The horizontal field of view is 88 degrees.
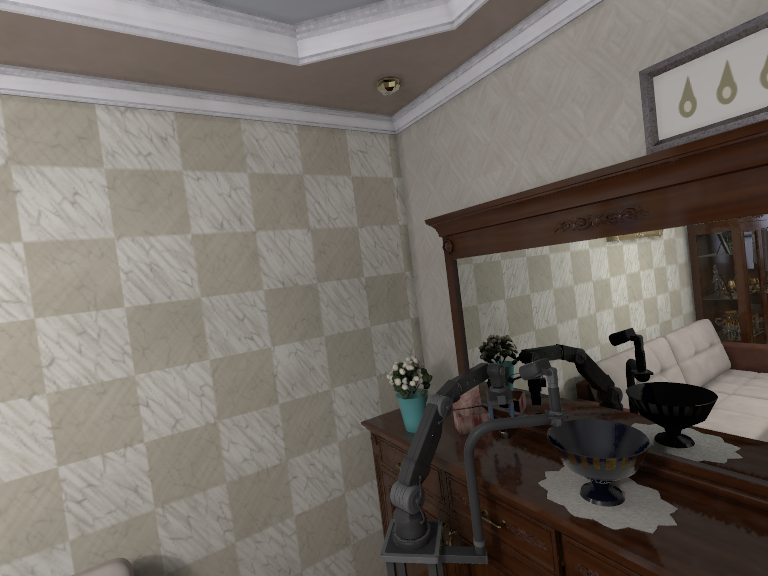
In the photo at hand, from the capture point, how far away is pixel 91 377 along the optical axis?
1488 millimetres

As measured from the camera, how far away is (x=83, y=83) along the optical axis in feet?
4.838

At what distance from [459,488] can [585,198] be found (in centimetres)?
112.8

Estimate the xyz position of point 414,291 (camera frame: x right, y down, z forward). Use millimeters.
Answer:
(178, 20, 2313)

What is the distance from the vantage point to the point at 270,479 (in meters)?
1.828

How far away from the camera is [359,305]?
211.3cm

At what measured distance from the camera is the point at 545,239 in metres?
1.479

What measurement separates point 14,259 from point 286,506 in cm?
148.4

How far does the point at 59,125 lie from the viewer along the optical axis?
1.465 meters

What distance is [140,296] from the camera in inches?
62.26

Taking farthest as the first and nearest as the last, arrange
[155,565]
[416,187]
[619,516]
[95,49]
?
[416,187] > [155,565] > [95,49] > [619,516]

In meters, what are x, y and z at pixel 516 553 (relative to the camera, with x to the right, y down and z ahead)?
(0.427, 0.855, 1.273)

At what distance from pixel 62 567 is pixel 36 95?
1.703 m

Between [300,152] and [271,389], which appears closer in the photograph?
[271,389]

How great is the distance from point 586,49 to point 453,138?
674 millimetres

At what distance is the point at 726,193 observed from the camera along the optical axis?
3.357 ft

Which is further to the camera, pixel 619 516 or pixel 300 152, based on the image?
pixel 300 152

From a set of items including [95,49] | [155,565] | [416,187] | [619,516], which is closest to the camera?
[619,516]

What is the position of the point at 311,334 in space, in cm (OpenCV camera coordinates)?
(-36.0, 23.1, 196.2)

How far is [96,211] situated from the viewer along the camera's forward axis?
4.971 feet

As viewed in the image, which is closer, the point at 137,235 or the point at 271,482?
the point at 137,235

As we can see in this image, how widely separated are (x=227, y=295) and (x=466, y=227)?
1.114m

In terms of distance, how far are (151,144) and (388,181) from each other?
1.160 m
